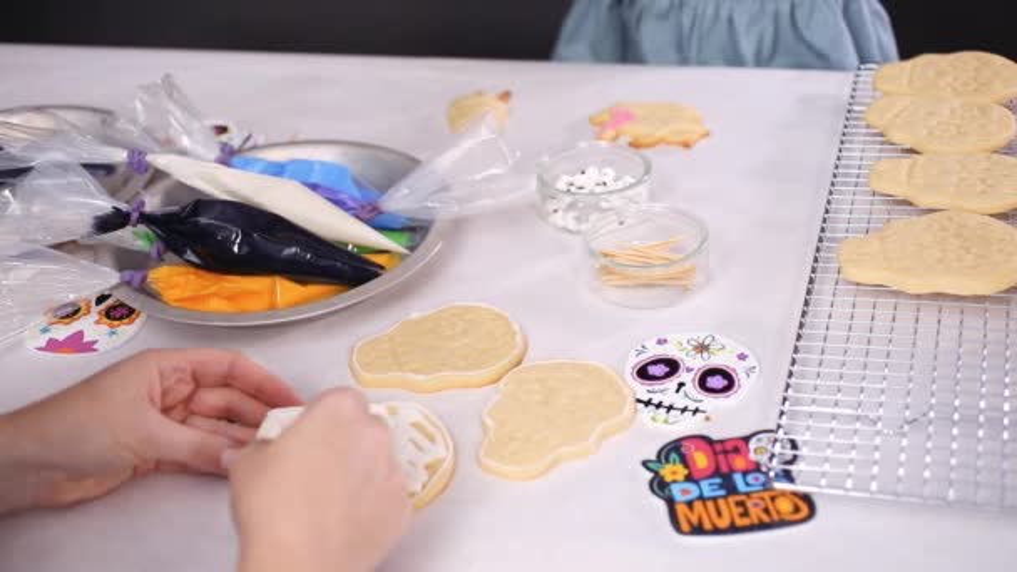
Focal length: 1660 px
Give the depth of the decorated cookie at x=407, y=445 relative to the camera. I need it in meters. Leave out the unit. 0.826
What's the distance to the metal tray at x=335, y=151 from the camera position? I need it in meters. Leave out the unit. 1.064
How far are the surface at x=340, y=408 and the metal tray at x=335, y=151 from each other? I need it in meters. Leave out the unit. 0.323
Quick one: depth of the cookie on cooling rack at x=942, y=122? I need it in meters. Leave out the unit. 0.993
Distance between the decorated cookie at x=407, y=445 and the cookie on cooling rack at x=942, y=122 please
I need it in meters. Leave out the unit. 0.393
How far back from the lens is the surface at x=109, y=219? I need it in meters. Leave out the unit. 0.960
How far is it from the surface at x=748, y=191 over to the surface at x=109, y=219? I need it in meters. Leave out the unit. 0.379
